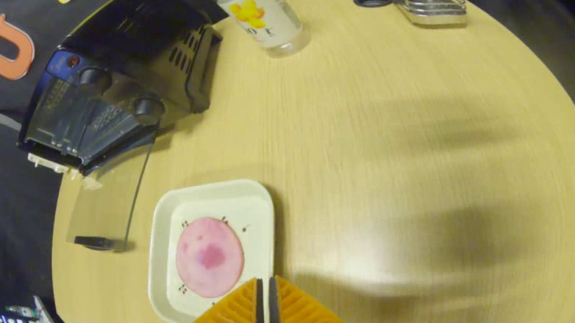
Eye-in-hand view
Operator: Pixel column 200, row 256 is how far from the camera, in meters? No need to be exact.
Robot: ~0.19 m.
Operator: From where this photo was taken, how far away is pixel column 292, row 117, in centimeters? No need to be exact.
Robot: ~23 cm.
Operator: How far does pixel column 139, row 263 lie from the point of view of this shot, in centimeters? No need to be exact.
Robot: ~25 cm.
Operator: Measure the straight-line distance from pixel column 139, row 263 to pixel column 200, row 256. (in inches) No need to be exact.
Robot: ~5 in.
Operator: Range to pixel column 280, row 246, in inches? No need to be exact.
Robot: ~7 in.
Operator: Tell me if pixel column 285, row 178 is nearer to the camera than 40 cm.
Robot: Yep.
